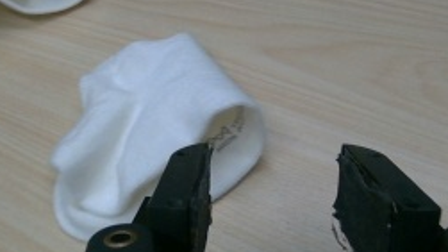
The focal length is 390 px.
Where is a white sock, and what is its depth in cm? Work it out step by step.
Pixel: (166, 102)
Edge pixels: (52, 159), (248, 98)
Size in the image = sqrt((248 - 52)^2 + (159 - 98)^2) = 205 px
Actual size: about 8.5 cm
Distance from the camera = focal length * actual size / size in the image = 390 * 8.5 / 205 = 16.2 cm
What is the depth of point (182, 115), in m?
0.149
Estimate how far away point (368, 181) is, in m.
0.076
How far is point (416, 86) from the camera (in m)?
0.179
